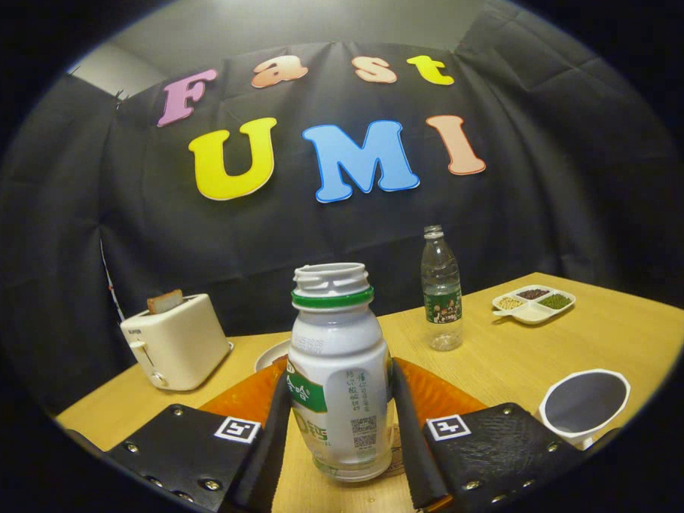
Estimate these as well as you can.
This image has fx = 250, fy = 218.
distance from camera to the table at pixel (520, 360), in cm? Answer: 24.3 cm
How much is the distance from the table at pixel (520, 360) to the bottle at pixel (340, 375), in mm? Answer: 305 mm
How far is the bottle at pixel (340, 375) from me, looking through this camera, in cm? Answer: 9.3 cm
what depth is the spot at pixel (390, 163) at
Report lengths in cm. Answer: 70.2 cm
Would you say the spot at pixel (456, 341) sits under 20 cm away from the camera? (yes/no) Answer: no
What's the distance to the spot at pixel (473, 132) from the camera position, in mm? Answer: 735 mm
